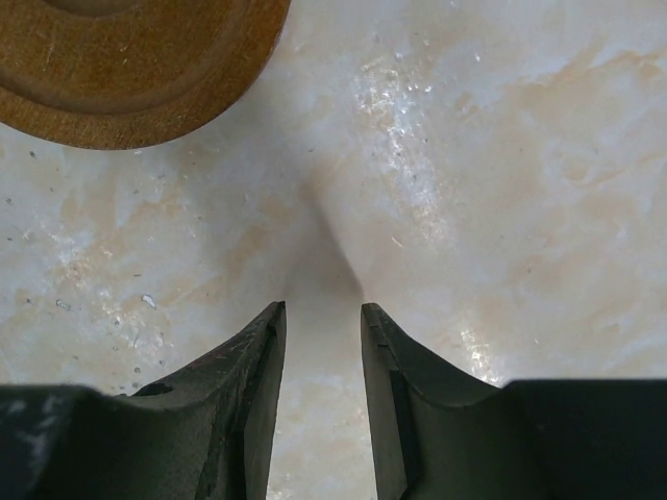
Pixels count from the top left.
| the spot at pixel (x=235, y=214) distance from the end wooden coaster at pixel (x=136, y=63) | 5.2cm |
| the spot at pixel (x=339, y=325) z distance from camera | 16.1cm |
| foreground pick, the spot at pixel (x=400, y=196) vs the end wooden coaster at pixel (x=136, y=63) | The end wooden coaster at pixel (x=136, y=63) |
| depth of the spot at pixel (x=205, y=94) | 11.8cm |
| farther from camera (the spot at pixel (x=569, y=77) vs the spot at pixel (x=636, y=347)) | The spot at pixel (x=636, y=347) |
